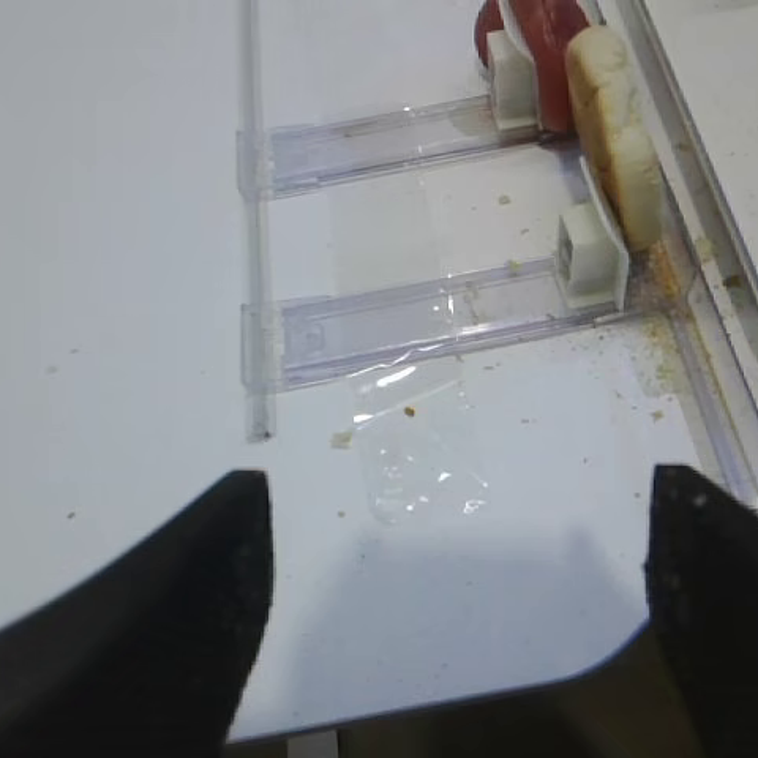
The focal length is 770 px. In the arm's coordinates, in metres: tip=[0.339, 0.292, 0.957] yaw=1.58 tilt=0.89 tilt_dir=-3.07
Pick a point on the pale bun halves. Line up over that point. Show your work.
Pale bun halves: at (619, 136)
Going straight down, the gripper lands at: (491, 652)
Offset right in the image ≈ 0.049 m
Offset up in the image ≈ 0.147 m
Image right, in the arm's axes = (cos(yaw), sin(yaw)) = (cos(1.58), sin(1.58)) = (-0.009, 1.000)
Image up, in the arm's axes = (-sin(yaw), cos(yaw)) = (-1.000, -0.009)
Move = offset right · image right + offset up · image up = 0.049 · (-0.009, 1.000) + 0.147 · (-1.000, -0.009) = (-0.147, 0.048) m
New position = tip + move = (0.339, 0.292) + (-0.147, 0.048) = (0.192, 0.340) m
Distance to move = √((-0.147)² + 0.048²) = 0.155 m
Lined up before moving (within 0.02 m)? 0.155 ≥ 0.02, so no
